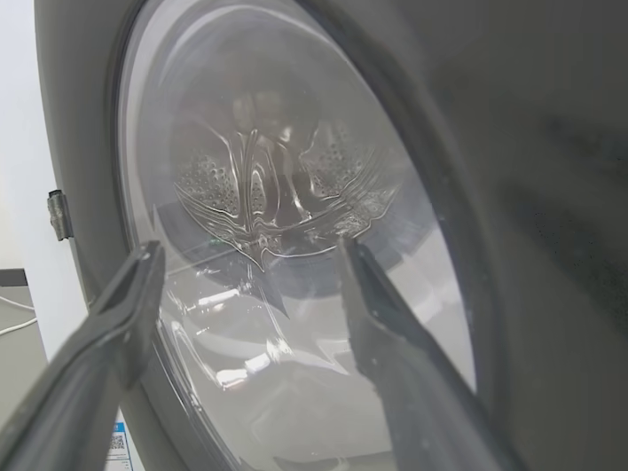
Depth-wise, which is further back, the surface at column 21, row 311 or the surface at column 36, row 121?
A: the surface at column 36, row 121 B: the surface at column 21, row 311
B
If I'm looking through this camera, how far away is the surface at column 27, row 230?
A: 0.623 meters B: 0.273 meters C: 0.412 meters
C
What's the range from the camera to the surface at column 5, row 143?
A: 0.374 meters B: 0.215 meters
A
I want to know how far the surface at column 21, row 311 is from the surface at column 36, row 121.
A: 1.570 meters B: 0.812 meters C: 3.034 meters
B
Distance, the surface at column 27, row 230 to the surface at column 5, row 143?
A: 0.019 meters B: 0.091 meters C: 0.042 meters
B
